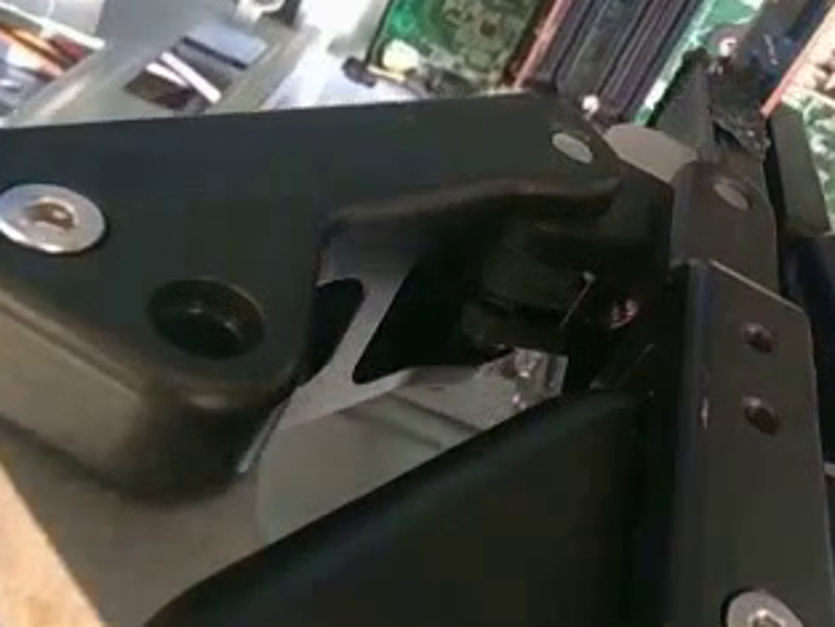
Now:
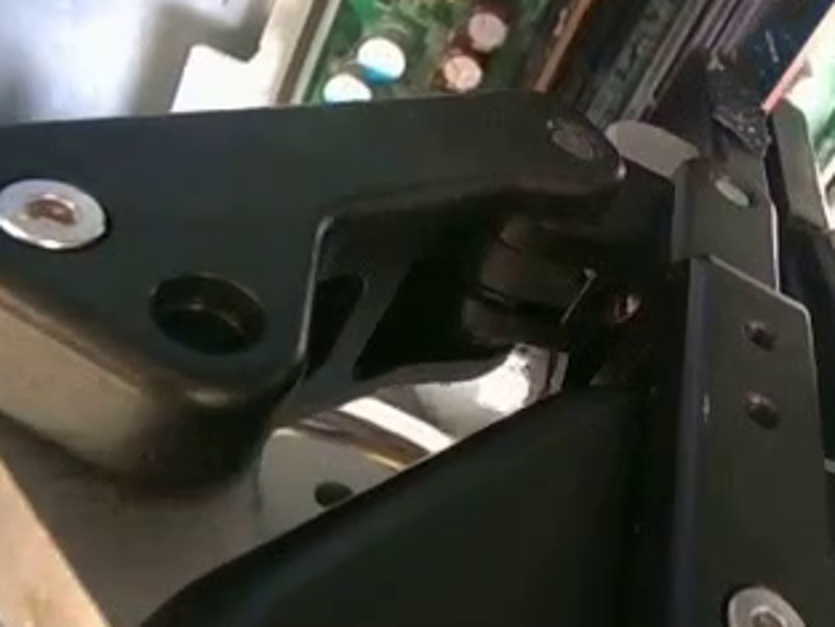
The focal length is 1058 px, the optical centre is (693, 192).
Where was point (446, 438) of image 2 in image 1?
hidden
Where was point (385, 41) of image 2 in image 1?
out of view
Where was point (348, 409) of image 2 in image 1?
hidden
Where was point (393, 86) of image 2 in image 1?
out of view
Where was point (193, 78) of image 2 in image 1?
out of view
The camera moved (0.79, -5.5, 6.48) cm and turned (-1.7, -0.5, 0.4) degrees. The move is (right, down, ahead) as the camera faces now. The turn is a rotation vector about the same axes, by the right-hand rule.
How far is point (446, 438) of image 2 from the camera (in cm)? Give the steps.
Same point in image 1: hidden, so can't triangulate
Depth: about 23.3 cm
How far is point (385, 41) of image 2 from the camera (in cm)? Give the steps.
Same point in image 1: out of view, so can't triangulate
Depth: about 17.8 cm
